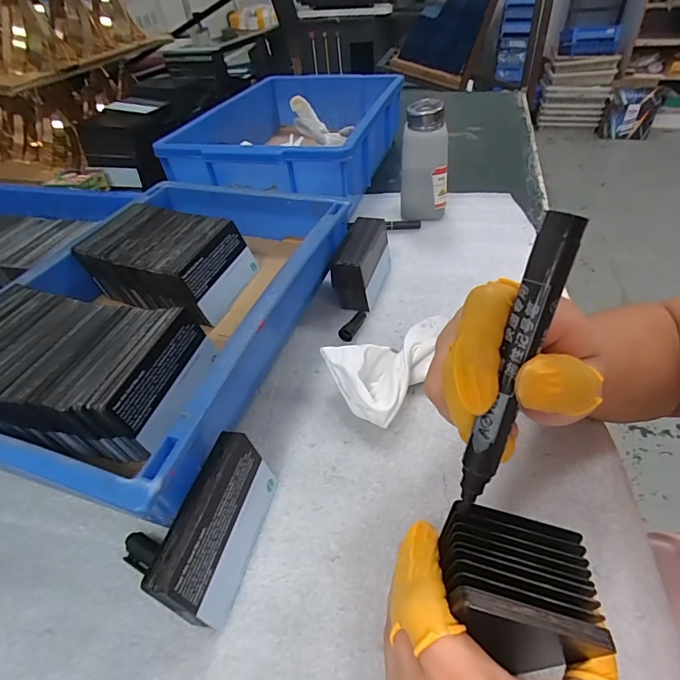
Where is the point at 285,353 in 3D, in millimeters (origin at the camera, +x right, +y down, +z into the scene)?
(-46, 11, 367)

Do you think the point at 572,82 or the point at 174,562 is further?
the point at 572,82

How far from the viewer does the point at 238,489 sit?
24.9 centimetres

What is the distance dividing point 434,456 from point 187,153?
0.422m

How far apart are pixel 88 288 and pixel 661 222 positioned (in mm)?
2079

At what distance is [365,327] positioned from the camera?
387 mm

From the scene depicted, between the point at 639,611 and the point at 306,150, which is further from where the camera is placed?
the point at 306,150

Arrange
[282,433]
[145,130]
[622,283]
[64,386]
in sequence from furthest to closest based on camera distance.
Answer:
1. [622,283]
2. [145,130]
3. [282,433]
4. [64,386]

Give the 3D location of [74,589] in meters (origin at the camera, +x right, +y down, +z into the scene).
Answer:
(-0.148, 0.139, 0.250)

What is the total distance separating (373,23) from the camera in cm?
230.8

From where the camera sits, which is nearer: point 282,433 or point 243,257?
point 282,433

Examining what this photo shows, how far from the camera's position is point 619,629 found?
0.219 meters

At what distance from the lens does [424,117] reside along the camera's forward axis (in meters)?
0.439

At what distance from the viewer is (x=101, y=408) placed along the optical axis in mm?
237

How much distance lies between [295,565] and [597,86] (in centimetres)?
285.2

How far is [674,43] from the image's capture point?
2.034 meters

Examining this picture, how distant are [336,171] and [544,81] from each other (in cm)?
248.3

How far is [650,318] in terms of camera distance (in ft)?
0.980

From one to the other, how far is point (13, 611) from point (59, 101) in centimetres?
81.3

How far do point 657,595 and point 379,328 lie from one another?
0.822ft

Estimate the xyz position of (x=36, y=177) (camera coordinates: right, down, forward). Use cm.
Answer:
(-46.8, -25.2, 66.7)

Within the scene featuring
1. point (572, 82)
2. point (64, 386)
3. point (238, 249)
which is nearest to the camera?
point (64, 386)

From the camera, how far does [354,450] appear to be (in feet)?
0.987
